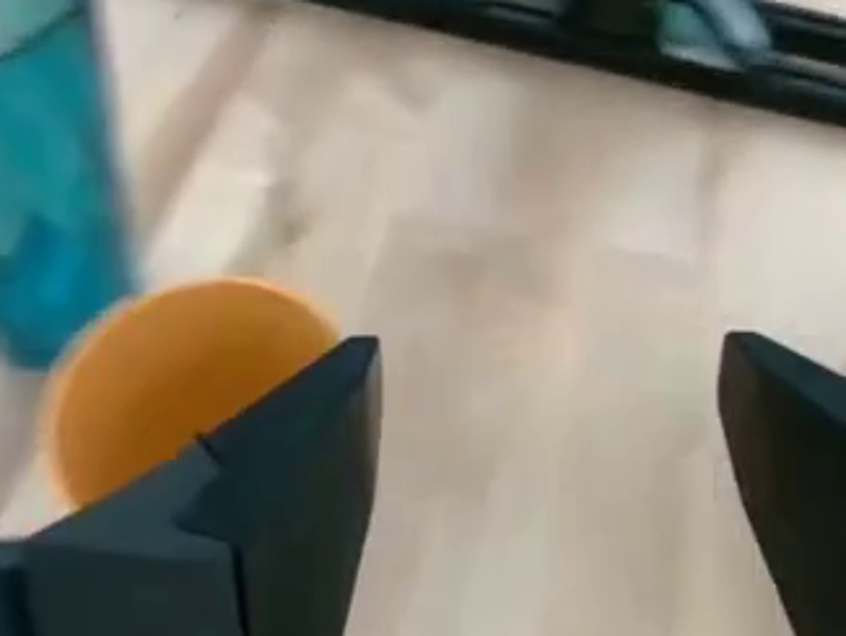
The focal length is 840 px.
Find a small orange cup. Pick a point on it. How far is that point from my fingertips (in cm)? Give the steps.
Where the fingertips would meet: pixel (549, 366), depth ≈ 10.9 cm
Small orange cup: pixel (167, 377), depth ≈ 22.5 cm
Ahead = object depth - fingertip depth = 22.5 - 10.9 = 11.6 cm
Right of the fingertips ≈ -9.2 cm
Down from the fingertips ≈ 2.3 cm
Straight-line distance = √(ahead² + right² + down²) = √(11.6² + (-9.2)² + 2.3²) = 15.0 cm
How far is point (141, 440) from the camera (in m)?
0.226
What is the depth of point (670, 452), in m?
0.315
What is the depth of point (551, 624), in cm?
27.4
